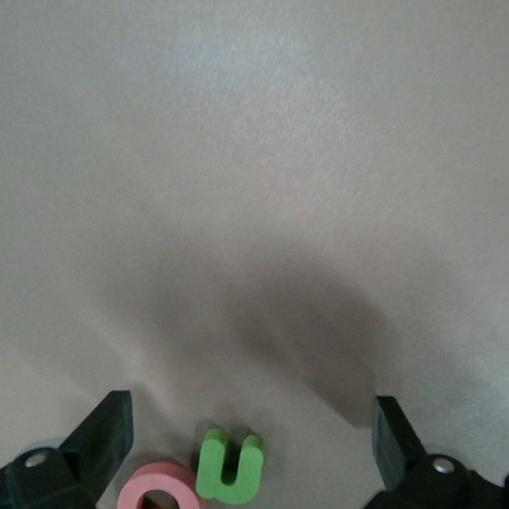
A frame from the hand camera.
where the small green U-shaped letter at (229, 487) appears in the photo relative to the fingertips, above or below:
below
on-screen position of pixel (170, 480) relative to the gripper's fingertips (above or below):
below
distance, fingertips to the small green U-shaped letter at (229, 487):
0.027 m
